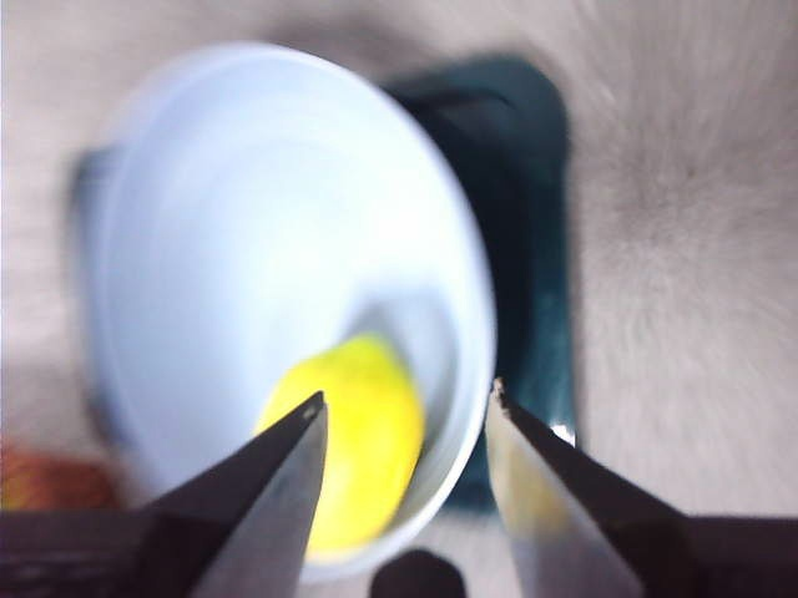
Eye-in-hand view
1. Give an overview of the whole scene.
A pale white or light-blue bowl holding a yellow, lemon-like object sits over a dark teal tray on a greyish surface. Two gripper fingers reach in from the bottom edge, and a blurry reddish-orange item is partly visible at the lower left.
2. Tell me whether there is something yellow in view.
Yes, there is a bright yellow object in view.
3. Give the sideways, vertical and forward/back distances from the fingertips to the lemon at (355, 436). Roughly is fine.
Shift 0.02 metres to the left, 0.03 metres down and 0.04 metres forward.
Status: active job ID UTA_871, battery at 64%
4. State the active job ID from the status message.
UTA_871
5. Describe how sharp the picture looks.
Blurry, with motion blur
